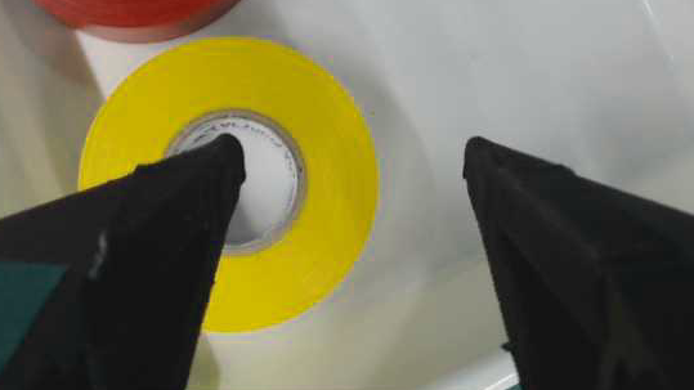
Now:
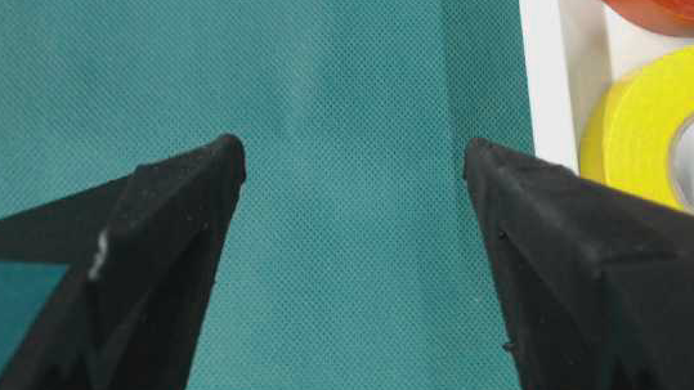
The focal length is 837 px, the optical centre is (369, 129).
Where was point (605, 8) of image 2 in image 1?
[74, 31]
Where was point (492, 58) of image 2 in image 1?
out of view
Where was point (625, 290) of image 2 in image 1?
on the gripper
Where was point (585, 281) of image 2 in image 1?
on the gripper
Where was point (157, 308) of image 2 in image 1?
on the gripper
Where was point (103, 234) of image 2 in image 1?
on the gripper
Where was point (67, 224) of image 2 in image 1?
on the gripper
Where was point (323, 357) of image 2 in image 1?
out of view
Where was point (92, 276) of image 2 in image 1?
on the gripper
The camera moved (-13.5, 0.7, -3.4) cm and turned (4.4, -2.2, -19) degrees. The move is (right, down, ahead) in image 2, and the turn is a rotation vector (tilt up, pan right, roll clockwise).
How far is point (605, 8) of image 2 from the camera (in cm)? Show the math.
In image 1: (74, 31)
Lens distortion: small
Corrected for the turn = (74, 31) rotated by (-4.4, 2.2, 19) degrees = (148, 12)
Disparity in x = 148 - 605 = -457 px
Pixels from centre = 148 - 369 = -221 px
Depth = (focal length * move right - pixels from centre * move ahead) / disparity = (837 * (-13.5) - (-221) * (-3.4)) / (-457) = (-11299.5 - 751.4) / (-457) = -12050.9 / (-457) = 26.4 cm
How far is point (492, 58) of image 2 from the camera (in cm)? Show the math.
In image 1: out of view, so can't triangulate
Depth ≈ 25.9 cm
